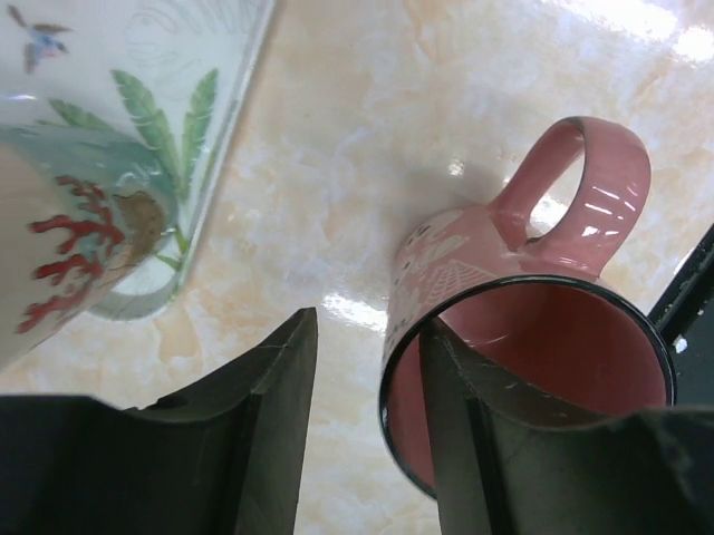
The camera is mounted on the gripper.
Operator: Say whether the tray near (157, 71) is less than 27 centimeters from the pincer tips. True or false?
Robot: True.
